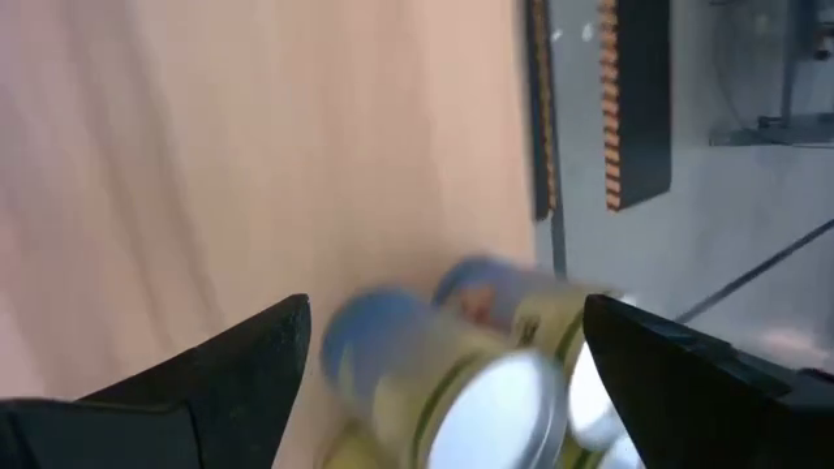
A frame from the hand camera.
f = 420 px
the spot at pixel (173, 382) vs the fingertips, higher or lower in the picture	lower
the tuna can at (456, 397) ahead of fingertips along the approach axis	1.2 cm
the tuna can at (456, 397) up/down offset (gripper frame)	3.9 cm down
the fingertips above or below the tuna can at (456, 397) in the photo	above
